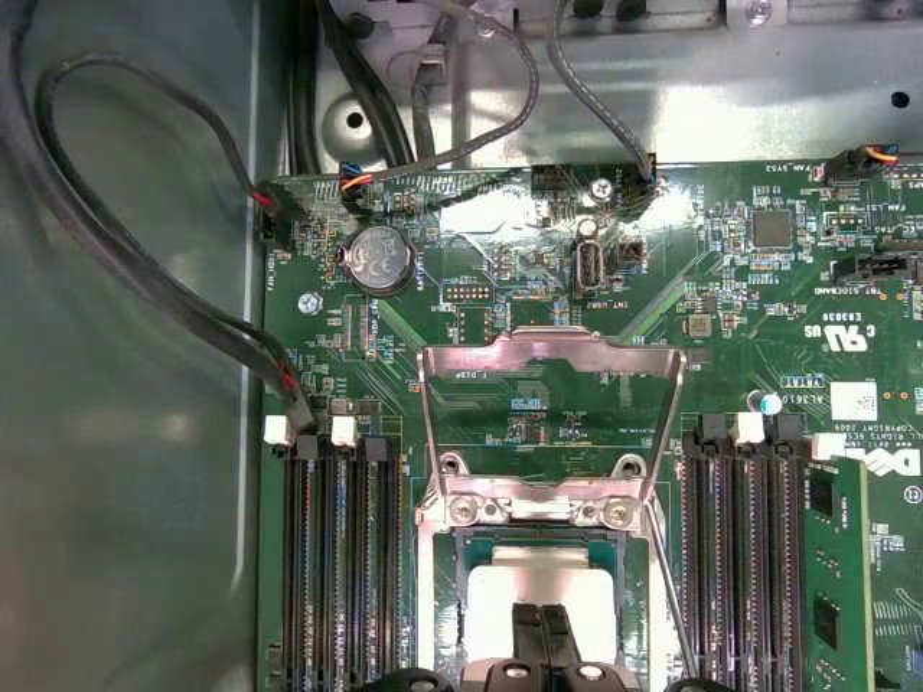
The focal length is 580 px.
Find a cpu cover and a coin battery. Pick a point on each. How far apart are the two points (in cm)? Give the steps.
Cpu cover: pixel (548, 345), depth ≈ 13.0 cm
Coin battery: pixel (378, 260), depth ≈ 18.1 cm
Offset across the image ≈ 5.3 cm
Depth offset = 18.1 − 13.0 = 5.1 cm
Total distance = √(offset across the image² + depth offset²) = √(5.3² + 5.1²) = 7.4 cm
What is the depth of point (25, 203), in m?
0.099
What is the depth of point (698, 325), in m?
0.175
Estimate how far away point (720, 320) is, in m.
0.176
